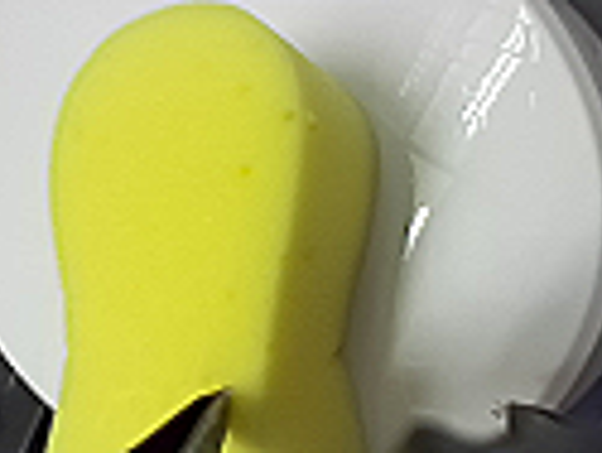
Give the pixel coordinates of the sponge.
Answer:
[214,228]

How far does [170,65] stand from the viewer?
14.1cm

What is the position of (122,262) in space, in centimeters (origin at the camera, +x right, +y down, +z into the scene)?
(-6.3, 1.3, 14.7)

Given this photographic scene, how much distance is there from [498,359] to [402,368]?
33 millimetres

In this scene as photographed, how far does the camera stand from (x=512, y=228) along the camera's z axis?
0.141 m

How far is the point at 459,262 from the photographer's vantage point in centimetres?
14.8

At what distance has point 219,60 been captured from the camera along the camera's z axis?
5.22 inches

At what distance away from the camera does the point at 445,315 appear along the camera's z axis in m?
0.150

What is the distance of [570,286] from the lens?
13.2 cm

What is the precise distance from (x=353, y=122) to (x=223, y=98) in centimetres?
4.5

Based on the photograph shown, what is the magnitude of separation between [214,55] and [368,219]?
0.078m

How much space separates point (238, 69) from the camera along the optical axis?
0.425ft

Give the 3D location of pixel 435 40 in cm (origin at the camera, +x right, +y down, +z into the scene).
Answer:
(4.9, -6.7, 15.4)

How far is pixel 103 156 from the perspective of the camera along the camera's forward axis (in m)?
0.153

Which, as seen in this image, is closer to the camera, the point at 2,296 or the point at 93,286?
the point at 93,286

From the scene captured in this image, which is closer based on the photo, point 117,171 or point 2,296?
point 117,171

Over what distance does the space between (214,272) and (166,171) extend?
0.128 feet

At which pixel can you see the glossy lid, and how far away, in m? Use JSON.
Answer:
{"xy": [503, 228], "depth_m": 0.142}
